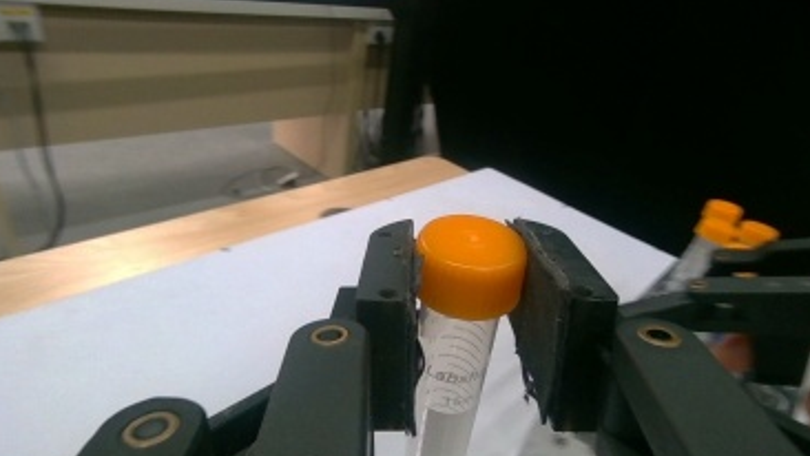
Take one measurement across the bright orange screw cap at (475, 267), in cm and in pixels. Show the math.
Actual span ≈ 1.7 cm
Opposite edges: (423, 267), (523, 267)
Apparent span = 523 − 423 = 100 px
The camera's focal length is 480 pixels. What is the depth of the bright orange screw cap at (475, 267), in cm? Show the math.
Distance from the camera = focal length × actual span ÷ apparent span = 480 × 1.7 ÷ 100 = 8.2 cm
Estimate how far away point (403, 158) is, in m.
1.680
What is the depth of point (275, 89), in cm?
161.4
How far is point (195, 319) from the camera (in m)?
0.342
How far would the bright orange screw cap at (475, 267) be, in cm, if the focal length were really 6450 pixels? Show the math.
Distance from the camera = focal length × actual span ÷ apparent span = 6450 × 1.7 ÷ 100 = 109.7 cm
